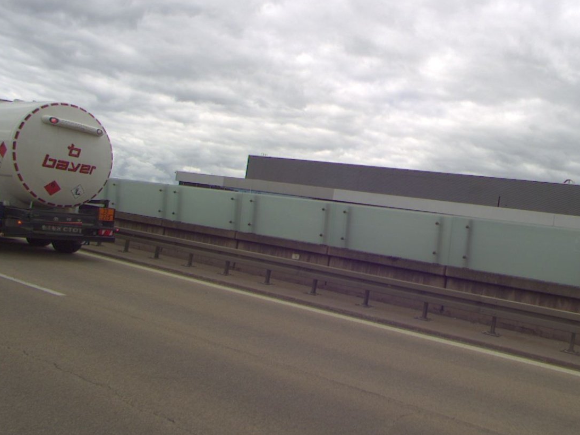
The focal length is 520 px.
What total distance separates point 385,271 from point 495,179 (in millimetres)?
66563

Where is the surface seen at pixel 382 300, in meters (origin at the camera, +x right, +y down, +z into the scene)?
(2.05, 1.75, 11.34)

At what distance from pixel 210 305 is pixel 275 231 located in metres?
4.80

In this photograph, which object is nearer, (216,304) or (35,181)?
(216,304)

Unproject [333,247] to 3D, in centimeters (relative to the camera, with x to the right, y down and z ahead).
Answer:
(103, 69, 1221)

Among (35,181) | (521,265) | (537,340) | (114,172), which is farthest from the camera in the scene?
(114,172)

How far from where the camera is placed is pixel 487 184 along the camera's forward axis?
72.3 m

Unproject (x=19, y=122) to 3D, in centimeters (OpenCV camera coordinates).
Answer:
(-549, -187, 1169)

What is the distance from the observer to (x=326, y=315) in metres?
9.22

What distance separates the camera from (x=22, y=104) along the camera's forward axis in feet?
41.1

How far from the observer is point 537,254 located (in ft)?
30.8

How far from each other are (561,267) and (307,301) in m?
4.84

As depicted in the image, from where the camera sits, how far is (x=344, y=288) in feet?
39.4

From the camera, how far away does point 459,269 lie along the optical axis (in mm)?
10199

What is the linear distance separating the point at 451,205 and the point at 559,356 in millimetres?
62033

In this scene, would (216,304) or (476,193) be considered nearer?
(216,304)

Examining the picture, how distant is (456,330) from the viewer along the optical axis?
8701 millimetres

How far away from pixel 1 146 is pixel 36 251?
3043 mm

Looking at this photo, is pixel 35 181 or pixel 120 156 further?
pixel 120 156

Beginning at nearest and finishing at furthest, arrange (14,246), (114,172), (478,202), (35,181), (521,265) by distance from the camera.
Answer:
(521,265) < (35,181) < (114,172) < (14,246) < (478,202)

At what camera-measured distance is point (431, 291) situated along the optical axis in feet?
30.5

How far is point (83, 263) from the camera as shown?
12.5 metres

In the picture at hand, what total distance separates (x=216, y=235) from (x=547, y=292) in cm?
872
